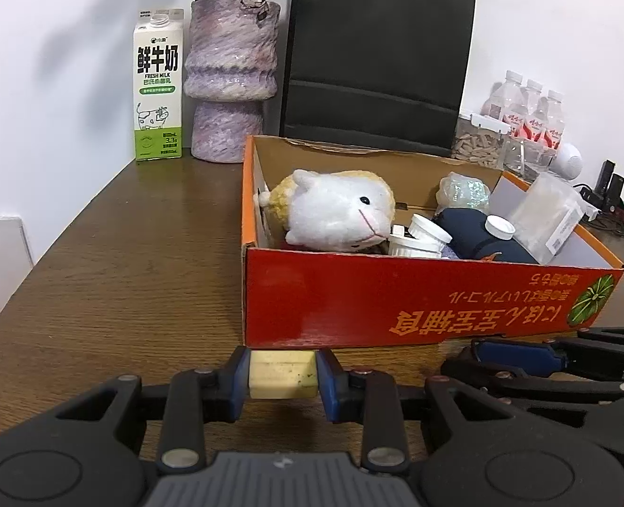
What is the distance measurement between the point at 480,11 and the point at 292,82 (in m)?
0.40

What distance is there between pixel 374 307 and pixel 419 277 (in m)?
0.03

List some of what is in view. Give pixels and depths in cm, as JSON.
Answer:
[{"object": "pale yellow block", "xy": [283, 374], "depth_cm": 13.4}, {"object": "milk carton", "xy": [158, 85], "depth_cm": 42.6}, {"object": "black paper bag", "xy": [375, 57], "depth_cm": 42.8}, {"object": "wooden desk", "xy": [137, 260], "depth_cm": 26.4}, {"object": "red box", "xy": [406, 302], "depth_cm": 19.4}]

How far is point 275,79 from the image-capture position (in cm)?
45.8

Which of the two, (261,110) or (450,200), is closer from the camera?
(450,200)

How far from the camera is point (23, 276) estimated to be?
2.150 feet

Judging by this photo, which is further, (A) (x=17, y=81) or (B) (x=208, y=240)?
(A) (x=17, y=81)

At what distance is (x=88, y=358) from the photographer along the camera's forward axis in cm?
17.3

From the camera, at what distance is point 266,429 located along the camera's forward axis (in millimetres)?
159

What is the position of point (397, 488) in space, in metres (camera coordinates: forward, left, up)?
(0.049, -0.015, -0.040)

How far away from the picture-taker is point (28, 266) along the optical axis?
64.6 centimetres

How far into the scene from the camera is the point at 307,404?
0.17 meters

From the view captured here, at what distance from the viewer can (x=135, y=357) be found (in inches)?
7.16

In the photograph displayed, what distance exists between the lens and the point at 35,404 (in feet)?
0.45

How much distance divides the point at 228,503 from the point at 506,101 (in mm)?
684

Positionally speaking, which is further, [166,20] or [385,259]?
[166,20]

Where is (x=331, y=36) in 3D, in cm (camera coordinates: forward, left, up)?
(40.9, -3.1, 29.1)

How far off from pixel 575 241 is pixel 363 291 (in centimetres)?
27.0
